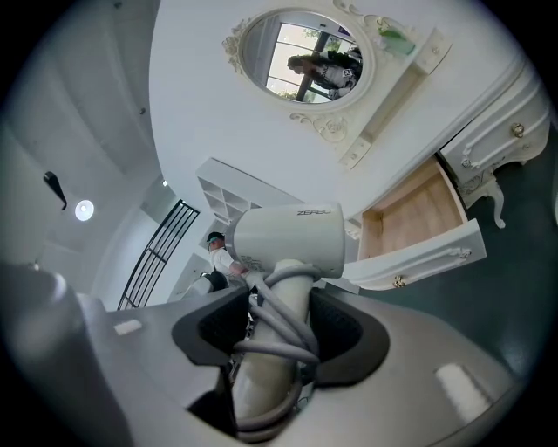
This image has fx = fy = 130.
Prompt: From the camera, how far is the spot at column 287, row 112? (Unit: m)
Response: 0.574 meters.

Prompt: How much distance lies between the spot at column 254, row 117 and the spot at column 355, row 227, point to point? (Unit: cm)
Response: 84.1 centimeters.

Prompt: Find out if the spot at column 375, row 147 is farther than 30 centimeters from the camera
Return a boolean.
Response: True

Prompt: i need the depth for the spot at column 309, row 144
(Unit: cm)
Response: 69.7 centimeters.

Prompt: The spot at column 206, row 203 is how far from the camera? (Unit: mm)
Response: 2436 millimeters.

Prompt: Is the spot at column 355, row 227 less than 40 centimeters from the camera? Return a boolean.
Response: False

